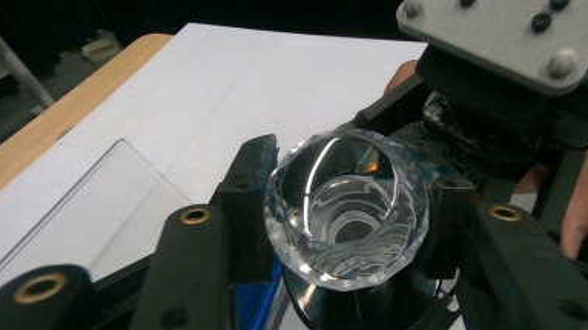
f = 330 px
Operator: Ignore everything else; how wide is the round crystal knob? Reply in plain English.
Robot: Somewhere near 1.6in.
Operator: Quick one: depth of the round crystal knob? Reply in plain English.
Robot: It's about 3.4in away.
